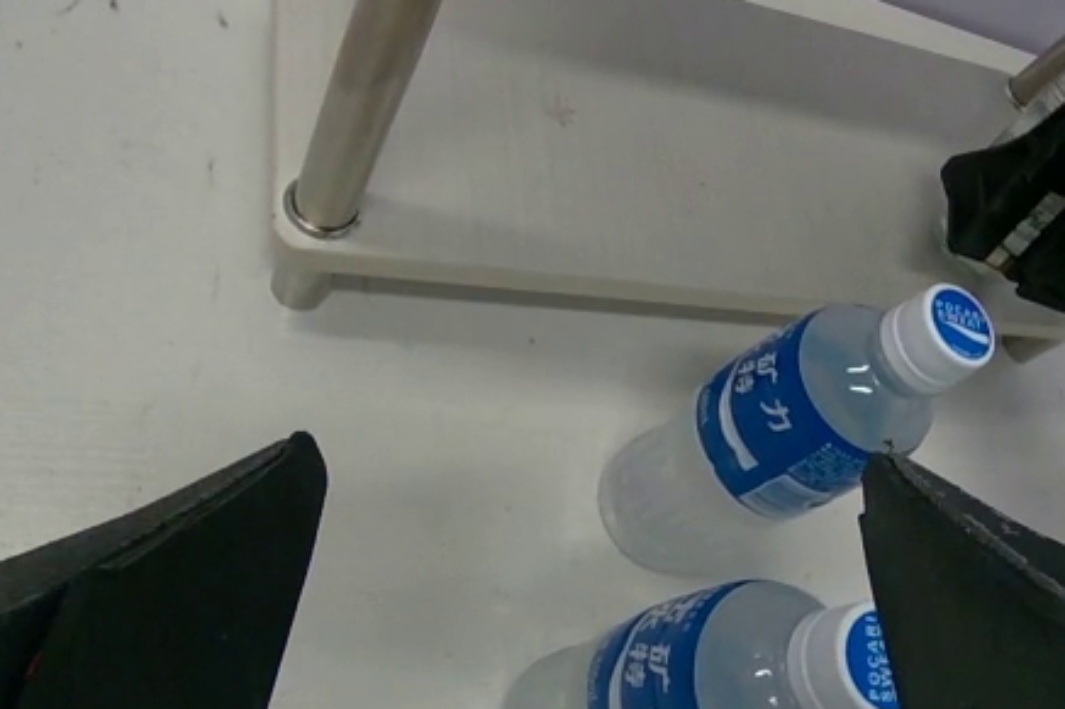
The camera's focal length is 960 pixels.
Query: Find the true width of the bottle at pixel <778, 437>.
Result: 6.2 cm.
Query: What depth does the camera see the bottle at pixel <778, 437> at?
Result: 34.1 cm.
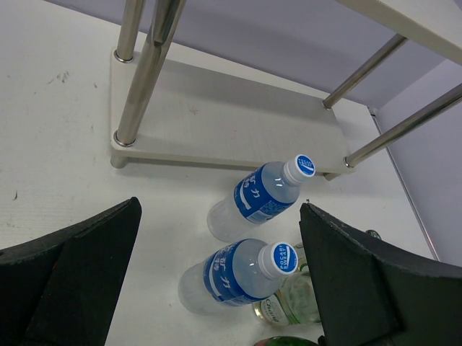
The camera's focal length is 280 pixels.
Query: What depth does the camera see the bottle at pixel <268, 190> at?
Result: 33.9 cm.
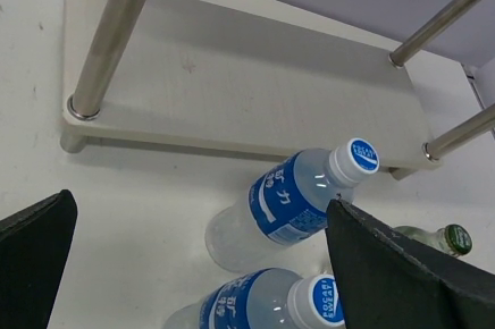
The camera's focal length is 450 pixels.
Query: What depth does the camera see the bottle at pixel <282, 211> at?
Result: 36.2 cm.
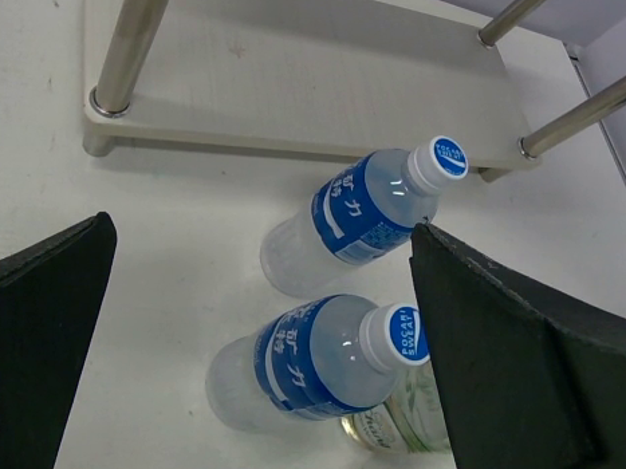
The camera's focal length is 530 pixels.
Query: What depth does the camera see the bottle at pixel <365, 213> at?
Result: 34.2 cm.
